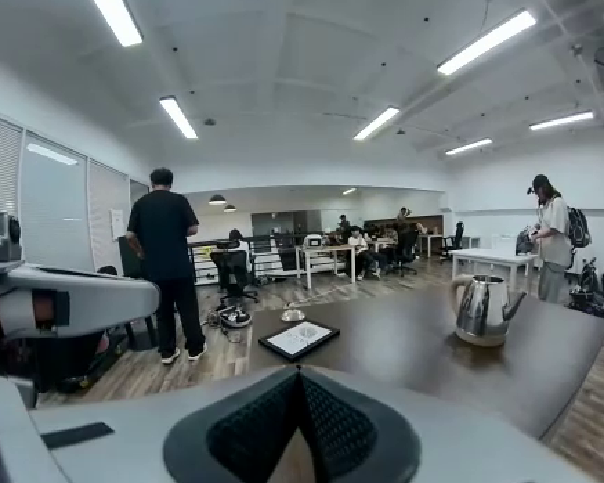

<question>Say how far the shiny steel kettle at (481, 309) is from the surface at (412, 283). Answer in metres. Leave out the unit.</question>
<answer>3.61</answer>
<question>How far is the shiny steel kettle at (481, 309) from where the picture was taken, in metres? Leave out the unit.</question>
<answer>0.43</answer>
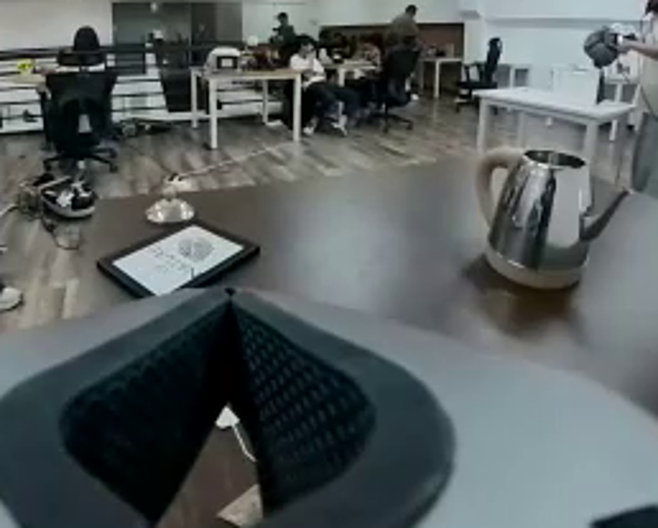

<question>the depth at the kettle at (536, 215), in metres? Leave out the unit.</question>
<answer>0.54</answer>
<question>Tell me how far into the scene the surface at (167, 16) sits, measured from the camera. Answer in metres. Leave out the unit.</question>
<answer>4.46</answer>
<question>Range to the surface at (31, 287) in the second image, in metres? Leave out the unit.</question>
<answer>1.52</answer>
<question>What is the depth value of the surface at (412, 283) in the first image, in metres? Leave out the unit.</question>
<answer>3.61</answer>
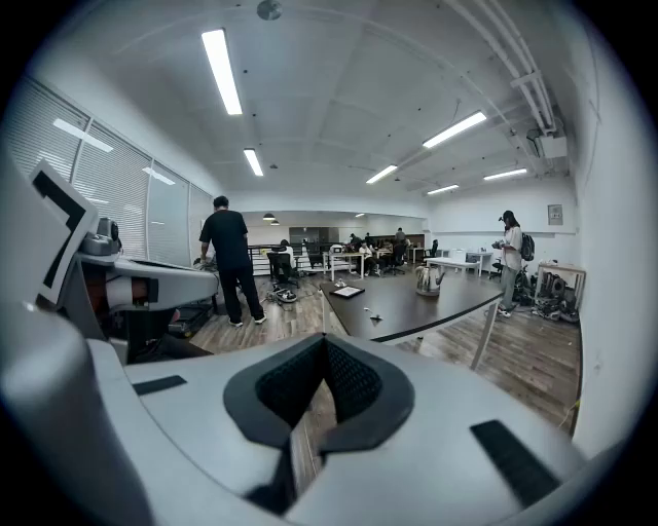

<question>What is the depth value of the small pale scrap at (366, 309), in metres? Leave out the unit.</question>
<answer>0.75</answer>
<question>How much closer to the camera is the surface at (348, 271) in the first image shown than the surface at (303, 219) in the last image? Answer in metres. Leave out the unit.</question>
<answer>1.70</answer>
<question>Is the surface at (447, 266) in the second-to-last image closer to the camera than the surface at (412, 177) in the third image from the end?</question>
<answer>yes</answer>
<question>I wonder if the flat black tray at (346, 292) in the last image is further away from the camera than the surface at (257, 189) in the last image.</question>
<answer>no</answer>
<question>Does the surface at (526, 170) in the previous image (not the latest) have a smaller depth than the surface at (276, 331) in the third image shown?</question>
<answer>yes</answer>
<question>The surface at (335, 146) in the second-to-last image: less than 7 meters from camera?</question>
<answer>yes</answer>
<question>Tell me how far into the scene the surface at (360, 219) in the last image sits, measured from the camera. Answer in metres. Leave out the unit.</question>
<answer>6.73</answer>
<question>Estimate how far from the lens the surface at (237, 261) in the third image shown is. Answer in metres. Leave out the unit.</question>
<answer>1.83</answer>
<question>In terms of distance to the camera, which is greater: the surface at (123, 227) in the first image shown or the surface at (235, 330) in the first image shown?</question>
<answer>surface at (123, 227) in the first image shown</answer>
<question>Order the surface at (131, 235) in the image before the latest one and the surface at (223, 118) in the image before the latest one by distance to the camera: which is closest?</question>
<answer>surface at (131, 235) in the image before the latest one</answer>
